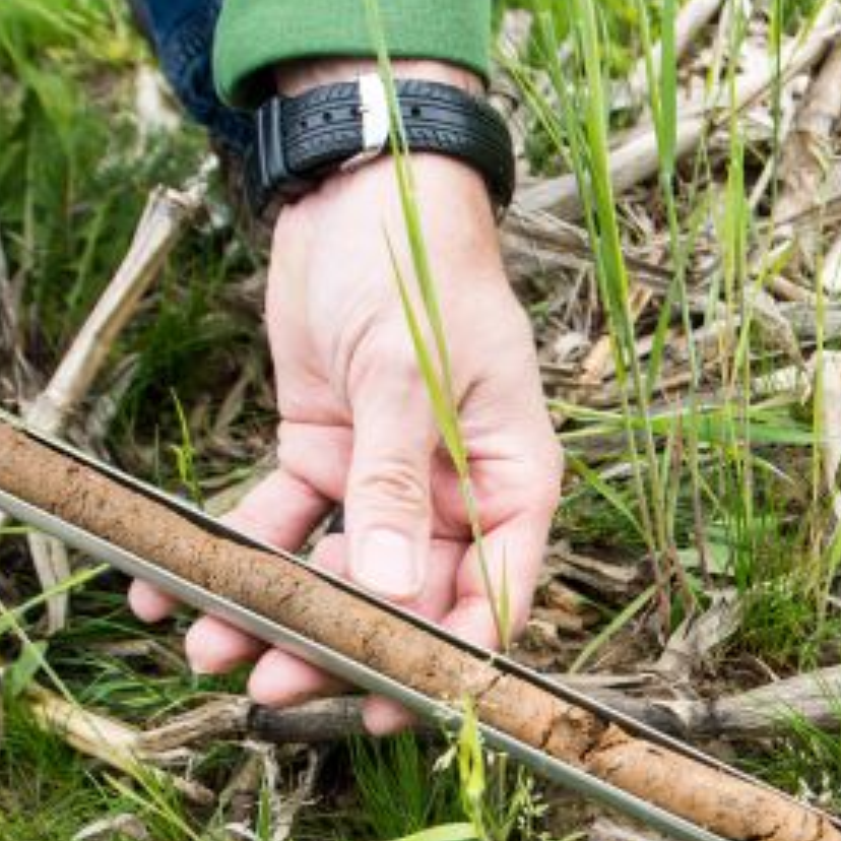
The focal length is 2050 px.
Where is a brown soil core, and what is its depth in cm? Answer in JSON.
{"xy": [342, 617], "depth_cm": 52.2}
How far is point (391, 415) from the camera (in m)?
0.552
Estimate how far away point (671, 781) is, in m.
0.503
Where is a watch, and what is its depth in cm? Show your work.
Position in the image: (367, 135)
Opposite edges: (254, 144), (507, 126)
Size in the image = √((507 - 254)² + (144 - 126)²) = 254 px
Real size ≈ 7.2 cm
Depth = focal length × real size / size in the image = 2050 × 7.2 / 254 = 58.1 cm
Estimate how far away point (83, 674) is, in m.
0.660
